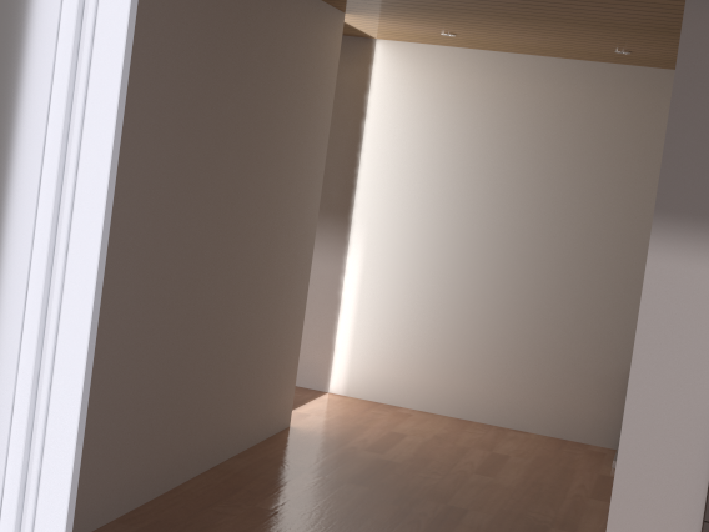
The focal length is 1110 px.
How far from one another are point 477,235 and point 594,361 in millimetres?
1230

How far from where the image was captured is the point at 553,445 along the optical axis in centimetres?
775

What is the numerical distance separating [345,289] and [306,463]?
86.1 inches

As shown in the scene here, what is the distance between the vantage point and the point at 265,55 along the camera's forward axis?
593 centimetres

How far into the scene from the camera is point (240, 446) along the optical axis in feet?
21.3

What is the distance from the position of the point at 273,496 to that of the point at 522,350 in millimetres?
2832

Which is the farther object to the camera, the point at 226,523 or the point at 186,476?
the point at 186,476

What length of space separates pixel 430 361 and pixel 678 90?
384 cm

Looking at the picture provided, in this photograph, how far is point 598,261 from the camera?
7.83 m

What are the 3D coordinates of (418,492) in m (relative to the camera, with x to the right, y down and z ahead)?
(0.36, 1.26, 6.19)

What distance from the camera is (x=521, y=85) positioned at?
793 cm

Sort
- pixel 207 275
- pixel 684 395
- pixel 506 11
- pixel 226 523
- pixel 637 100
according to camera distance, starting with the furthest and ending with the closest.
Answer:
pixel 637 100
pixel 506 11
pixel 207 275
pixel 226 523
pixel 684 395

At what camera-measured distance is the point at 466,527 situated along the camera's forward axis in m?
5.69

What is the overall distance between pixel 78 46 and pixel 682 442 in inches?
149

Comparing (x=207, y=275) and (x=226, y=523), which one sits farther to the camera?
(x=207, y=275)

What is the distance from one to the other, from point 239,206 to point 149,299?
0.99 m

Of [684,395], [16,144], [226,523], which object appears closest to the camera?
[16,144]

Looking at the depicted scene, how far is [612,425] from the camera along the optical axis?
25.8ft

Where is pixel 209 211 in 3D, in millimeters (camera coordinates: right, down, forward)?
(-730, -274, 5571)

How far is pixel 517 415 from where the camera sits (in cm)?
806

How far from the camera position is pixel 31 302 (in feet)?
6.06

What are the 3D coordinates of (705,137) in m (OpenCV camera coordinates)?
(1.53, -0.56, 4.78)

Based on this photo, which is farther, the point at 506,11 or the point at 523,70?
the point at 523,70
